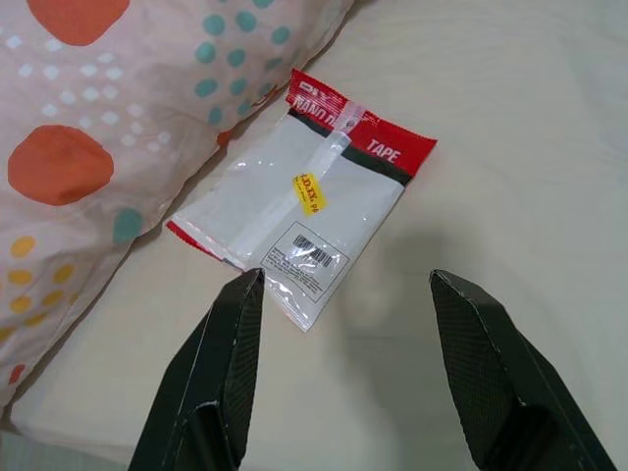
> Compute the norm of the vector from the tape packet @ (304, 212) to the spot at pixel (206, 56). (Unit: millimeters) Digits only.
125
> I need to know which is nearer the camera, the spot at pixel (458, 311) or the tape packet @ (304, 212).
spot at pixel (458, 311)
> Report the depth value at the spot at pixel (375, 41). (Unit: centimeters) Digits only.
33.7
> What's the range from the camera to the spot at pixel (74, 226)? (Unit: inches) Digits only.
10.5
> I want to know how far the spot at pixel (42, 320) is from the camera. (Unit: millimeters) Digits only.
294
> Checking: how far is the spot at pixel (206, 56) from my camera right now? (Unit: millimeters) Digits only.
257
